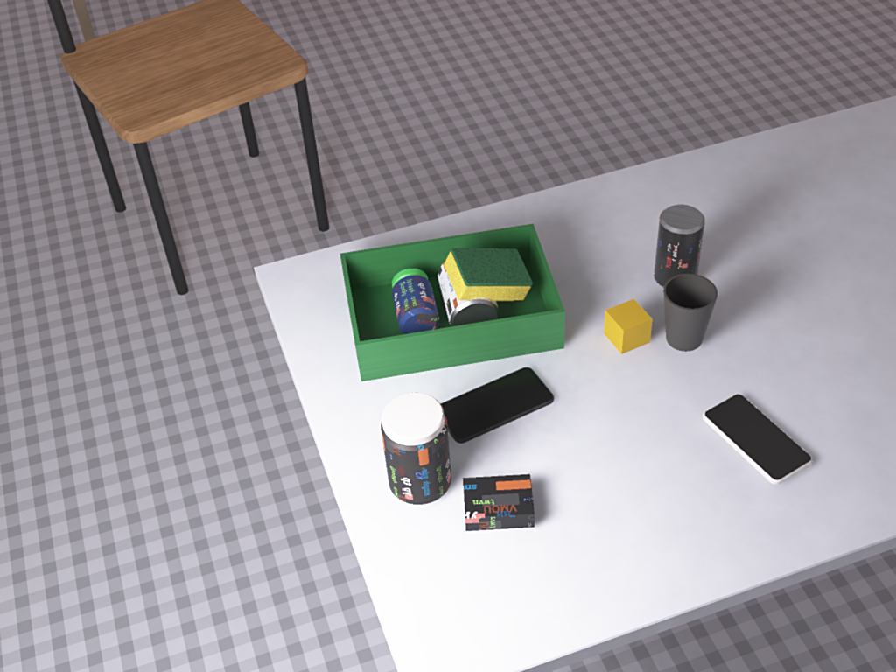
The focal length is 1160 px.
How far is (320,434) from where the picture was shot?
63.35 inches

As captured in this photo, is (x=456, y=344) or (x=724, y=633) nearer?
(x=456, y=344)

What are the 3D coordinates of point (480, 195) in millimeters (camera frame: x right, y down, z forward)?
(82, -353, 2921)

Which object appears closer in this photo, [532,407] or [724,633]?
[532,407]

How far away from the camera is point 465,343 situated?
165.7cm

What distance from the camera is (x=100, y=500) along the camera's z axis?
230.4cm

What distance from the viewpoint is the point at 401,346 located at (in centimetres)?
163.7

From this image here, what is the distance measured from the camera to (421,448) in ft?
4.694

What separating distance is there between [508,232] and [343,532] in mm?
751

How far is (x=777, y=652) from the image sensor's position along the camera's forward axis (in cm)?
200.0

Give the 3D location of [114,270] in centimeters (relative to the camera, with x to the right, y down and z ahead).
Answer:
(-80.1, -15.6, 278.9)

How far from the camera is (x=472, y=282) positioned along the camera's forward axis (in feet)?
5.405

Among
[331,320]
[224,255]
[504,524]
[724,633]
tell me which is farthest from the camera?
[224,255]

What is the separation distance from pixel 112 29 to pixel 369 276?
218.4 centimetres

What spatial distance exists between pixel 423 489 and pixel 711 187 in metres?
0.795

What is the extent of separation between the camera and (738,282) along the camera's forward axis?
1.781m

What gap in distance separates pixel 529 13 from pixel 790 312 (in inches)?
80.60
